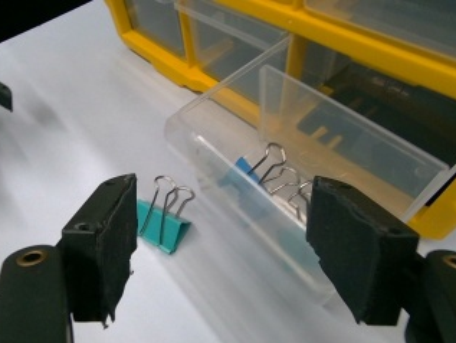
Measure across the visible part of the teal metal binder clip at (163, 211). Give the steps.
Physical span: about 3.4 cm
Edges: (150, 203), (188, 227)
Apparent span = sqrt((188 - 150)^2 + (227 - 203)^2) = 45 px
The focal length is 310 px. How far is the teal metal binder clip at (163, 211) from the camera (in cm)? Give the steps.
Distance from the camera = focal length * physical span / apparent span = 310 * 3.4 / 45 = 23.4 cm
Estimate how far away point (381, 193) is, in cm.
18.7
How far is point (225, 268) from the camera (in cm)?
22.4
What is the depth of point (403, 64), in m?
0.156
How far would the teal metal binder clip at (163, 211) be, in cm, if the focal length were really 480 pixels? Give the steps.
Distance from the camera = focal length * physical span / apparent span = 480 * 3.4 / 45 = 36.3 cm
